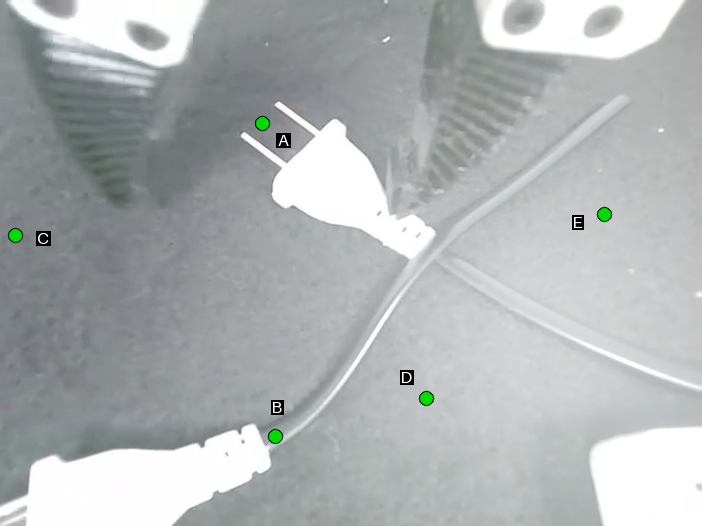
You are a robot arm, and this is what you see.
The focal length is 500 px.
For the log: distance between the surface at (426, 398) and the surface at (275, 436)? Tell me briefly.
Somewhere around 3.0cm.

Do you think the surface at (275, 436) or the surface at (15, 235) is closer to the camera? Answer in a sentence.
The surface at (275, 436) is closer.

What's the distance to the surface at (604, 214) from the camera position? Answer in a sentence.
It's roughly 11.9cm from the lens.

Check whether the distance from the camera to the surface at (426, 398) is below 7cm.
no

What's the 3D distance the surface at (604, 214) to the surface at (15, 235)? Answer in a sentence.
It comes to 13.8cm.

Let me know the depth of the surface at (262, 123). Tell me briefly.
Roughly 13.2cm.

